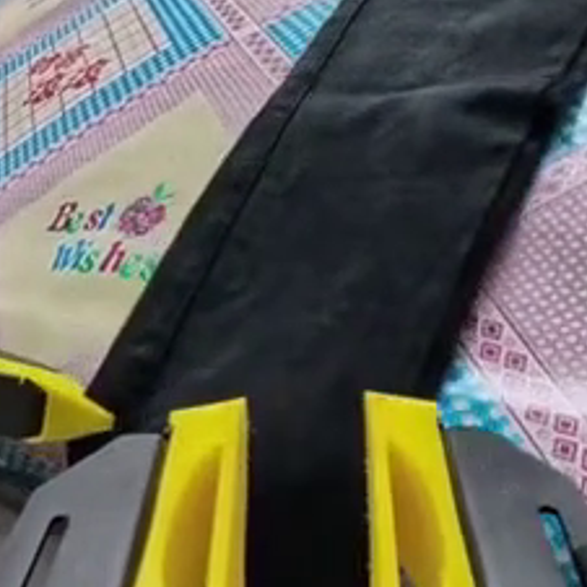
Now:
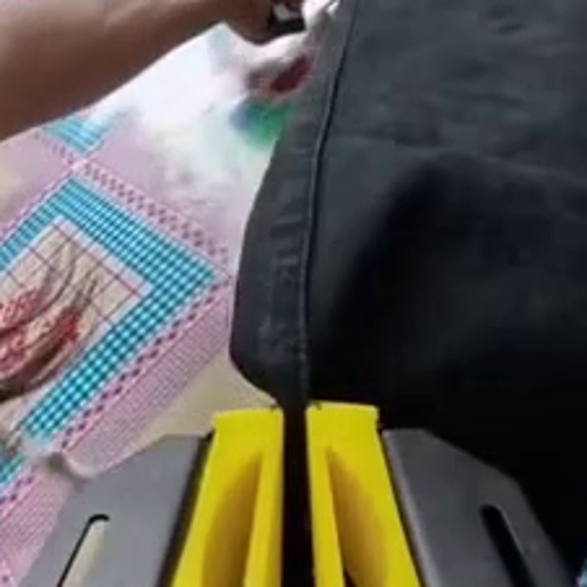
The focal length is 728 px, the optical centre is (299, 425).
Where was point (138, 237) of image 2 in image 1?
[182, 8]
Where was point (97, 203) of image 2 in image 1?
out of view
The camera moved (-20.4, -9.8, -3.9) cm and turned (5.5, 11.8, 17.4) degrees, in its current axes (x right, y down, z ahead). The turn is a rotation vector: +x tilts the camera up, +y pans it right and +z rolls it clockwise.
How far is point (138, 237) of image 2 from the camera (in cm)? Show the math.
Same point in image 1: (182, 8)
Lens distortion: too large to triangulate
Depth ≈ 67.9 cm
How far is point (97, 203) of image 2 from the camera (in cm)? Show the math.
Same point in image 1: out of view, so can't triangulate
Depth ≈ 73.5 cm
